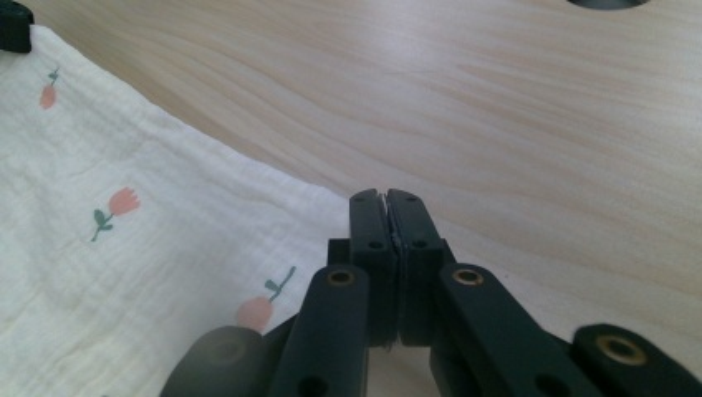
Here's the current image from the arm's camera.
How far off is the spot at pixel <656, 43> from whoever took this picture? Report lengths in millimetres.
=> 162 millimeters, roughly.
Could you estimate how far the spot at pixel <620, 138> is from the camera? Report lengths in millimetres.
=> 141 millimeters from the camera.
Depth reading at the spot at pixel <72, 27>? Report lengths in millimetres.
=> I'd say 292 millimeters.
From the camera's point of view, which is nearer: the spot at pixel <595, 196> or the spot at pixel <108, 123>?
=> The spot at pixel <595, 196> is in front.
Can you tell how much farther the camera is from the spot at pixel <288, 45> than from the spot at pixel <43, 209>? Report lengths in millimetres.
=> Something like 39 millimeters.
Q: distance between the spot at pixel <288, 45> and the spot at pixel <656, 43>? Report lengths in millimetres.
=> Around 186 millimeters.
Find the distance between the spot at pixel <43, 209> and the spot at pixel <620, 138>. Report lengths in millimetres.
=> Looks like 265 millimeters.
